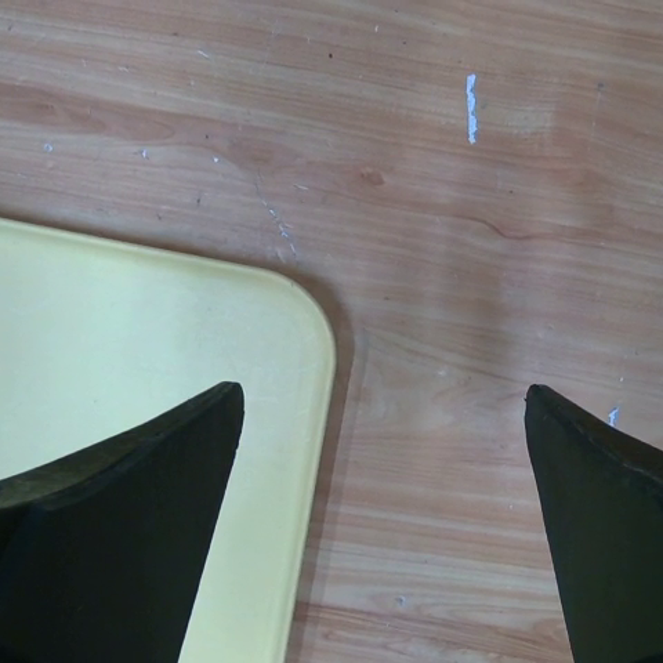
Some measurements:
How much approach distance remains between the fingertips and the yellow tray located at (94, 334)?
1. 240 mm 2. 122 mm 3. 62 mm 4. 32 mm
3
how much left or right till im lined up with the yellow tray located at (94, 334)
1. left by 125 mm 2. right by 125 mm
1
